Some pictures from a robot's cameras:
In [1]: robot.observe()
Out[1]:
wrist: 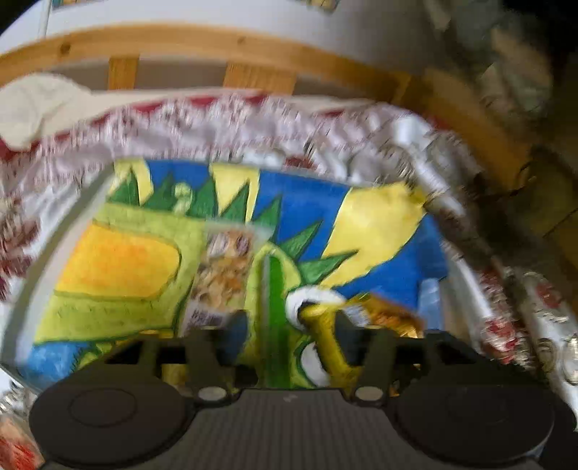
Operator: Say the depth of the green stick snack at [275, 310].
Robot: ~20.2 centimetres
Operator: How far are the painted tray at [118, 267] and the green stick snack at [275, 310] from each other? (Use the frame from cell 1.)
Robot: ~14.1 centimetres
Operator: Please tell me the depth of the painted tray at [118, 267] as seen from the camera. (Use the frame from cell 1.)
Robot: ~19.6 centimetres
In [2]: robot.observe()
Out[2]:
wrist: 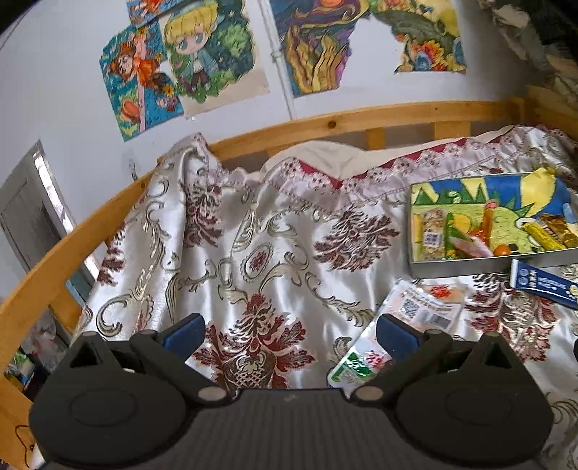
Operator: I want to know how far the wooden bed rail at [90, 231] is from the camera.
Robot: ~38.5 centimetres
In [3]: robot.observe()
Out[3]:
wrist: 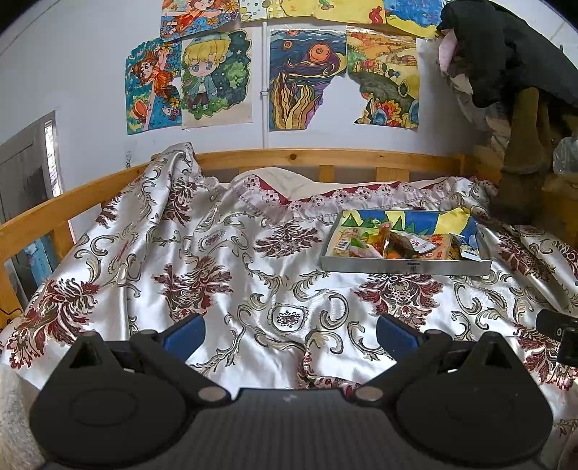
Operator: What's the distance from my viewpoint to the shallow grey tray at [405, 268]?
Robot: ~47.8 centimetres
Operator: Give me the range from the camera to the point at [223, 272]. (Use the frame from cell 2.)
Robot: ~45.2 centimetres
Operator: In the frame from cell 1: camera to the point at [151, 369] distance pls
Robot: ~6.5 centimetres
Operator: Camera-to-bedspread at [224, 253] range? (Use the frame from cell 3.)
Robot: ~49.6 centimetres
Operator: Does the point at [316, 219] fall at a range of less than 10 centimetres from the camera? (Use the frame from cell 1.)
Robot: No
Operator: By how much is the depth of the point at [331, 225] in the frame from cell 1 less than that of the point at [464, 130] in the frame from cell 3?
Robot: 50.8 centimetres
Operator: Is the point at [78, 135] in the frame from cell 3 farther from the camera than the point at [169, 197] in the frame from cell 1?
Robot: Yes
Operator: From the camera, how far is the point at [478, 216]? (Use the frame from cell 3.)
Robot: ~56.4 centimetres
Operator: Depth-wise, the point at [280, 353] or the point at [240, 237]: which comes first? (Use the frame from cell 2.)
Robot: The point at [280, 353]
